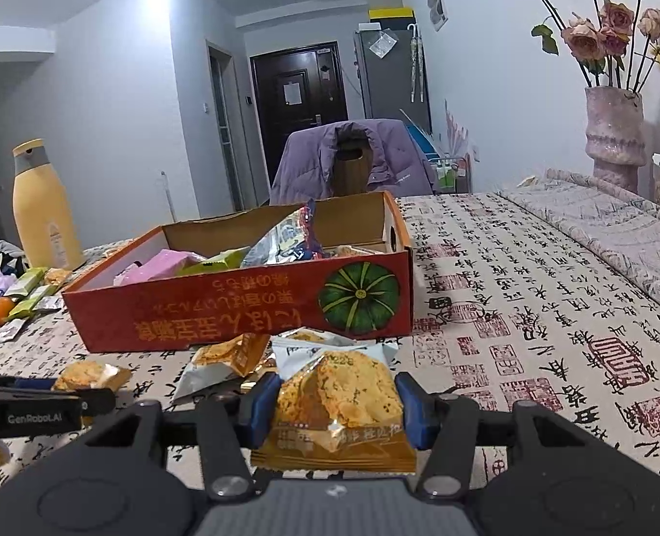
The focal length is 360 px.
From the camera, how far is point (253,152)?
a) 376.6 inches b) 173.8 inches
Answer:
b) 173.8 inches
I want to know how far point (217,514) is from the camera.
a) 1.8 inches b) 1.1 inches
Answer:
a) 1.8 inches
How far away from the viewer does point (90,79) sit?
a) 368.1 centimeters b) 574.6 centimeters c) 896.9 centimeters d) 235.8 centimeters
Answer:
d) 235.8 centimeters
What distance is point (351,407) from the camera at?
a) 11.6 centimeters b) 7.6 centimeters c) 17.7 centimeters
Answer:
a) 11.6 centimeters
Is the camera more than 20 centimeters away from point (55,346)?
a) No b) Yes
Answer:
b) Yes
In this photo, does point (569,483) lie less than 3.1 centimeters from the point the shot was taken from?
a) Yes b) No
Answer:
b) No
